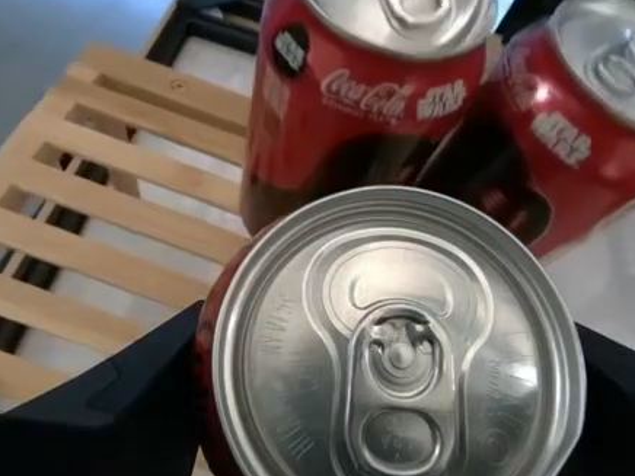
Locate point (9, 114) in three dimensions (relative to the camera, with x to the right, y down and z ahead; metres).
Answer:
(-0.903, -0.362, 1.342)

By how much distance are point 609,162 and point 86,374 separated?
0.422 ft

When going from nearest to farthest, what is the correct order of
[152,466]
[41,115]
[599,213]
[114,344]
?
1. [152,466]
2. [599,213]
3. [114,344]
4. [41,115]

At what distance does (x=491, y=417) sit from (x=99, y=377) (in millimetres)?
58

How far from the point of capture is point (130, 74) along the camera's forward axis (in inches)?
9.76

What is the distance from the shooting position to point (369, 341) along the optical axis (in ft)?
0.240

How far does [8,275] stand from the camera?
199mm

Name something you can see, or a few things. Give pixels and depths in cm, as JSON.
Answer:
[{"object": "canned beverage", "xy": [395, 341], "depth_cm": 7.3}]

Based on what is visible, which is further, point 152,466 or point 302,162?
point 302,162

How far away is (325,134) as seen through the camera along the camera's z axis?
5.07 inches

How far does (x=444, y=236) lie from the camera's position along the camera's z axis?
8.2 centimetres

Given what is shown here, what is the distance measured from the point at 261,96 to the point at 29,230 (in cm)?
12.8

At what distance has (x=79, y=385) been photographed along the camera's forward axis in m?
0.065

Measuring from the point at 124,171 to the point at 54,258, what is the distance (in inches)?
2.08

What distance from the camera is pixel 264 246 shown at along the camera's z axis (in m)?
0.079

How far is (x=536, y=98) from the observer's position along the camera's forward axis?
128 mm

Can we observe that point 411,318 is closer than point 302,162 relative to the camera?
Yes

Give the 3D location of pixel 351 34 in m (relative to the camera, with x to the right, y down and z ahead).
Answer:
(0.008, -0.048, 0.110)
